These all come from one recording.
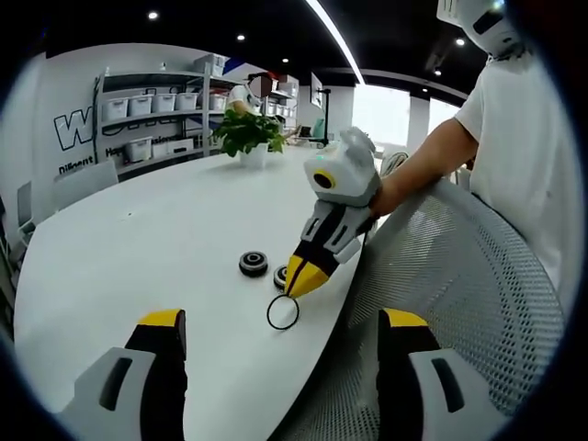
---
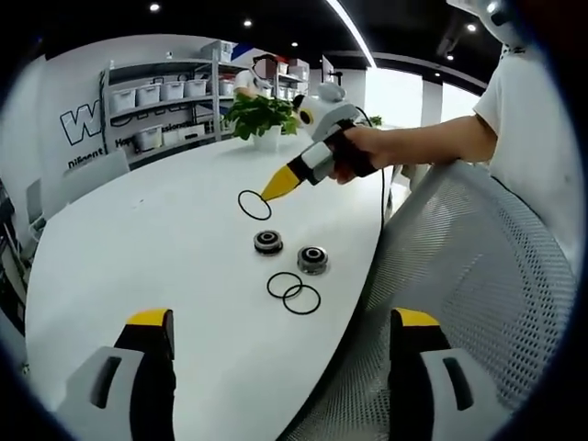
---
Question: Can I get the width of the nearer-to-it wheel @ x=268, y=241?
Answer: Approx. 0.042 m

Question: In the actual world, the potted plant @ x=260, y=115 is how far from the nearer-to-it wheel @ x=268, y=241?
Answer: Approx. 0.733 m

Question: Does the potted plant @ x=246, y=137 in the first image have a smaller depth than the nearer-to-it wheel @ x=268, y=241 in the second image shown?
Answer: No

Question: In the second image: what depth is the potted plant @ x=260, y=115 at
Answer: Approx. 0.778 m

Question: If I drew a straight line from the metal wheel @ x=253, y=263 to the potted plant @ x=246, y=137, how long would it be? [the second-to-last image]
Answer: Approx. 0.736 m

